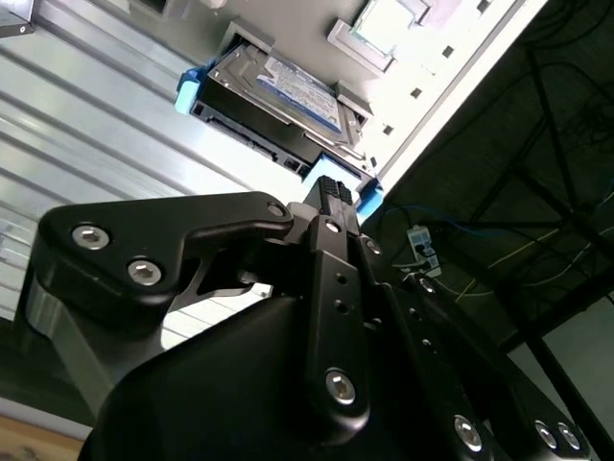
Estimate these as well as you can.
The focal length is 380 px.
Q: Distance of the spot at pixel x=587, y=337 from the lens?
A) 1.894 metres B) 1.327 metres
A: B)
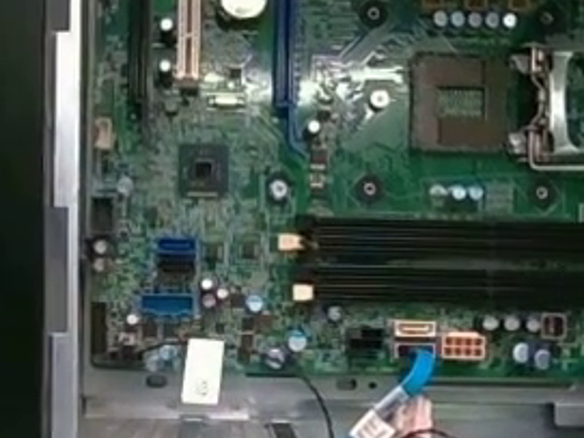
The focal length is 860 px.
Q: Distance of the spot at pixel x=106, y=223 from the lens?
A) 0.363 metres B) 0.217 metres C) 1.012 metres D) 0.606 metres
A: A)
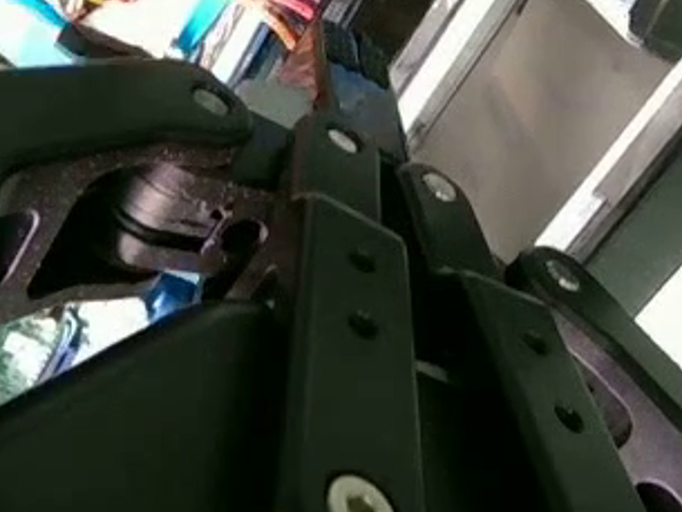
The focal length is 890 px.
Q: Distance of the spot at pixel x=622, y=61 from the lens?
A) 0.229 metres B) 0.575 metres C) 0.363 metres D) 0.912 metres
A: A)
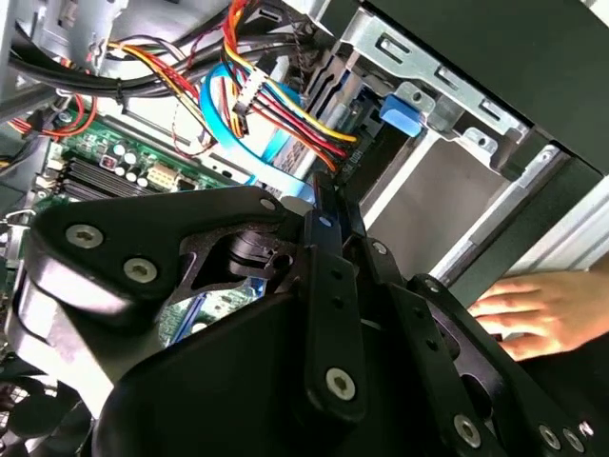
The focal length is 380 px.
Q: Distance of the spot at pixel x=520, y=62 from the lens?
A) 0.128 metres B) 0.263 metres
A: A)
